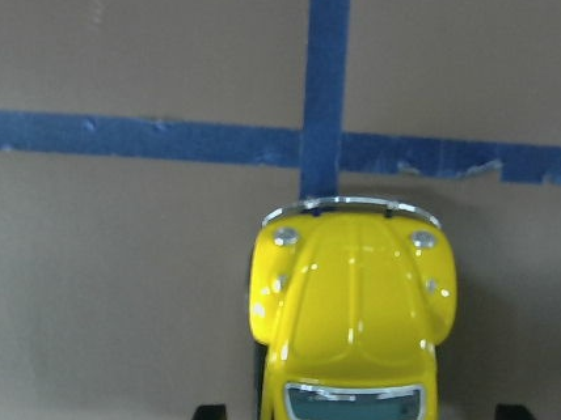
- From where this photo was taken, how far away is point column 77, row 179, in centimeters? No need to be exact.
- Maybe 16 centimeters.
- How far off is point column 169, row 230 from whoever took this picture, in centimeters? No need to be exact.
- Roughly 16 centimeters.
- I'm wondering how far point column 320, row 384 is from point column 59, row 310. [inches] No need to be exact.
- They're about 3 inches apart.
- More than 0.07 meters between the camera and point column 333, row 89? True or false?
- true
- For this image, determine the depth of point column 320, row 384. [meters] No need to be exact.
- 0.12 meters or so.
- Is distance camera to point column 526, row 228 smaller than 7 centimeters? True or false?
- false
